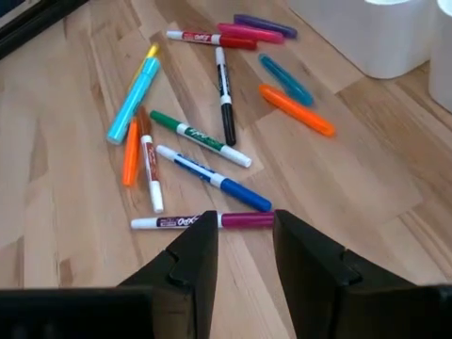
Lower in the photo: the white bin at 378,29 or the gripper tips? the gripper tips
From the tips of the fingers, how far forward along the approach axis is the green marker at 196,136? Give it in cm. around 19.6 centimetres
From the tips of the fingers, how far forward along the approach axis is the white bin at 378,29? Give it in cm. around 14.3 centimetres
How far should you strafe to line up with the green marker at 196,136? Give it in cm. 3.3 centimetres left
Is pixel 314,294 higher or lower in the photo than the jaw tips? lower
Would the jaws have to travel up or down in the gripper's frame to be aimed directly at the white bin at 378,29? up
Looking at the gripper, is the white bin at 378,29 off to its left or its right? right
